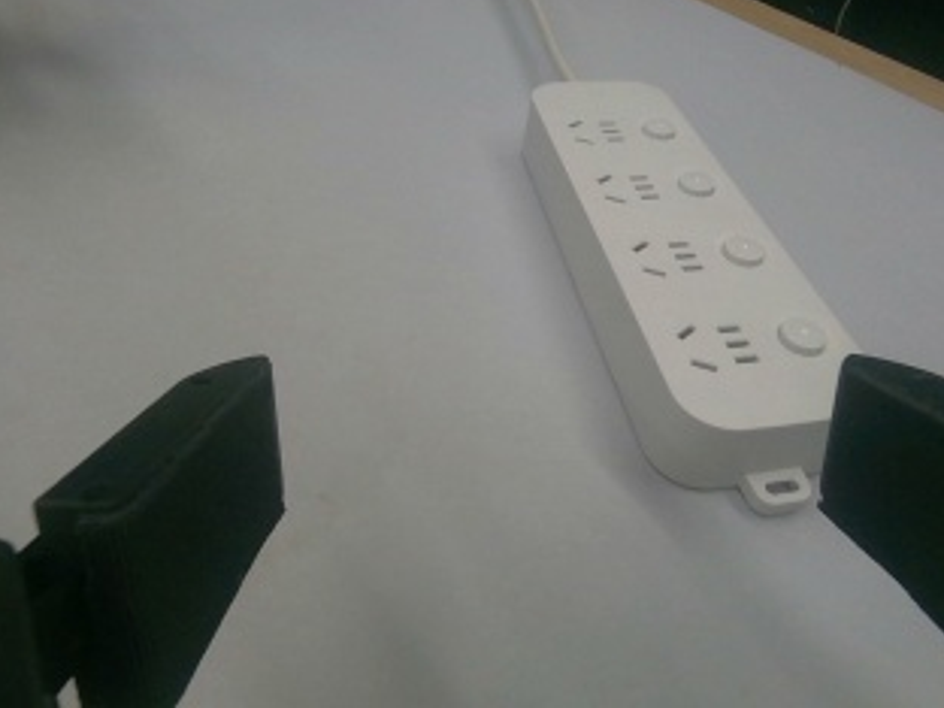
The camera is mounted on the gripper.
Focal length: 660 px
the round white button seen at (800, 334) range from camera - 20.2cm
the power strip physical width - 7.2cm
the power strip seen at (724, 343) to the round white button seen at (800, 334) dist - 2.5cm
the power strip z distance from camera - 19.9cm
